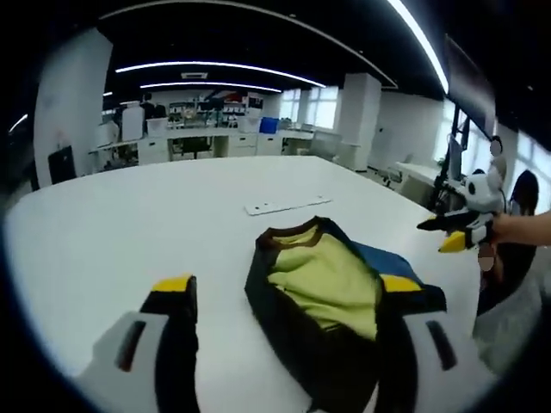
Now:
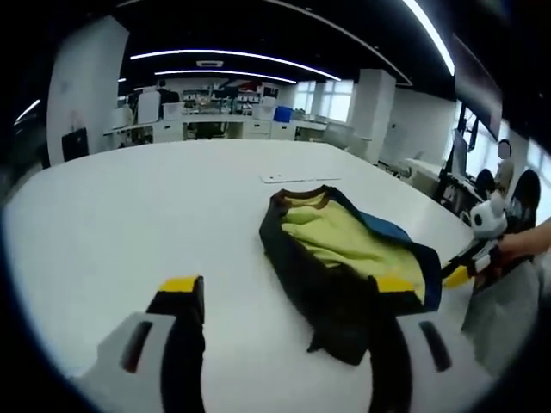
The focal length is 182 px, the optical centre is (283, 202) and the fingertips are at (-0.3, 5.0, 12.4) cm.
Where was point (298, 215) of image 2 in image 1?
[288, 260]
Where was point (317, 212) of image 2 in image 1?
[309, 252]
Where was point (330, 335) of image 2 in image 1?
[327, 399]
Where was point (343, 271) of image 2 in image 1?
[343, 334]
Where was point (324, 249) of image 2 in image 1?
[318, 303]
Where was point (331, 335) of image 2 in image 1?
[329, 398]
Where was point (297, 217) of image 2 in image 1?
[287, 262]
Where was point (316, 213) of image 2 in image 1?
[308, 254]
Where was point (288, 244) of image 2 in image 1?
[277, 303]
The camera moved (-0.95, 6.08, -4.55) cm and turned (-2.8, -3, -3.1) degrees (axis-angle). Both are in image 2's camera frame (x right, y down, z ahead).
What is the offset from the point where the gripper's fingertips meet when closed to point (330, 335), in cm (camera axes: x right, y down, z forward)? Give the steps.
Match in image 1: (327, 399)
Lens distortion: too large to triangulate
Estimated depth ~ 14.8 cm
Right of the camera ~ 4.9 cm
Down from the camera ~ 13.9 cm
Offset = (right, down, depth) - fingertips = (4.9, 13.9, 14.8) - (-0.3, 5.0, 12.4) = (5.2, 8.9, 2.4) cm
Between the fingers? no
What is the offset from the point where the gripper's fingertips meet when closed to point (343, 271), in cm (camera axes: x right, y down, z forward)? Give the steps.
Match in image 1: (343, 334)
Lens distortion: too large to triangulate
Estimated depth ~ 21.8 cm
Right of the camera ~ 8.0 cm
Down from the camera ~ 9.1 cm
Offset = (right, down, depth) - fingertips = (8.0, 9.1, 21.8) - (-0.3, 5.0, 12.4) = (8.3, 4.1, 9.4) cm
Between the fingers? no
